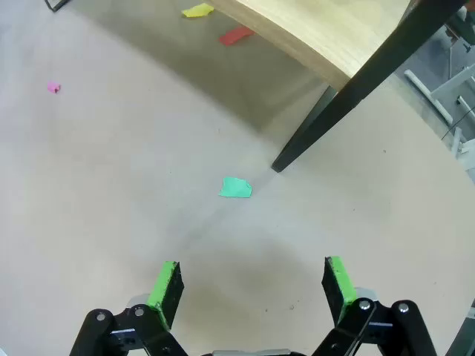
Query: The length of the green scrap is what in centimeters?
Result: 3
Query: What's the camera depth reading for the green scrap in centimeters?
Result: 26
Query: What does the green scrap measure across in centimeters?
Result: 2
